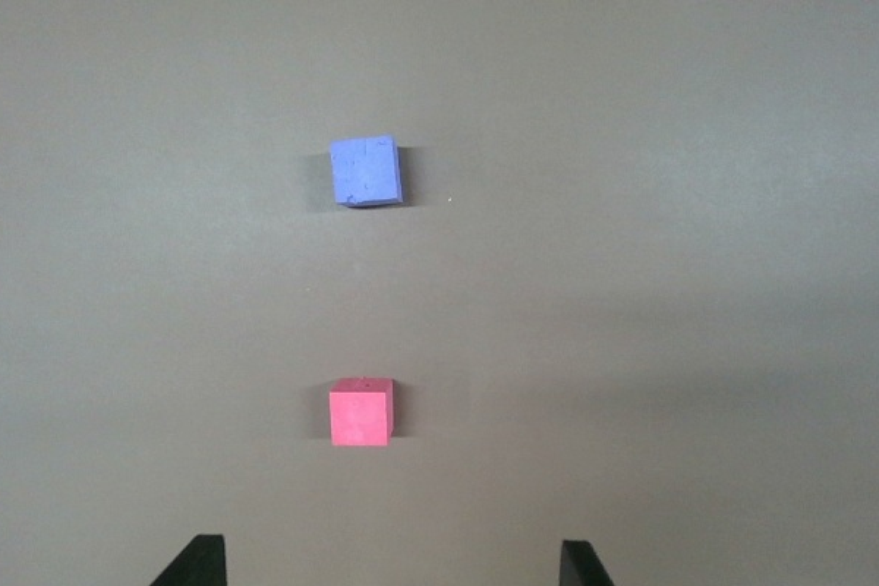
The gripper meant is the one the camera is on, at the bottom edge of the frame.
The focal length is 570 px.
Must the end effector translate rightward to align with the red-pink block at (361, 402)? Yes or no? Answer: no
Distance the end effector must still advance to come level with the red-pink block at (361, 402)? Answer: 16.9in
